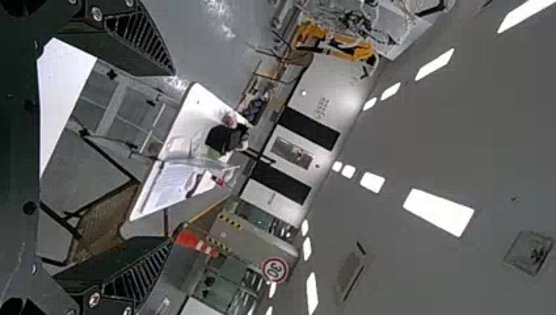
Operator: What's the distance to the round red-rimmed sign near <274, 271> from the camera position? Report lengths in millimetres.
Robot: 5054
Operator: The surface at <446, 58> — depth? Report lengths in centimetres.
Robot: 467.3
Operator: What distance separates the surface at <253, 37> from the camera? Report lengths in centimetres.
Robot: 374.0
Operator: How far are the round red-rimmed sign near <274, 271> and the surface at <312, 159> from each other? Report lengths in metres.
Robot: 5.154
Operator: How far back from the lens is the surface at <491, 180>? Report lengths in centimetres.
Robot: 234.1
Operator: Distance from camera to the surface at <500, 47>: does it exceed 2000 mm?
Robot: yes
